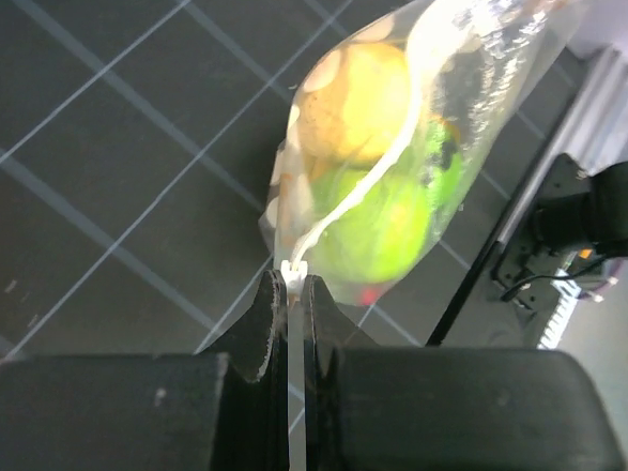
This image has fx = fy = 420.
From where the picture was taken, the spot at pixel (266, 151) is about 398 mm away.
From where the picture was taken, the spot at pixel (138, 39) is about 369 mm away.
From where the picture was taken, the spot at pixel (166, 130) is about 368 mm away.
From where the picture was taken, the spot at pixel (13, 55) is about 333 mm away.
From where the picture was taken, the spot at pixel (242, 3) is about 409 mm away.
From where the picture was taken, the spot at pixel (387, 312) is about 419 mm away.
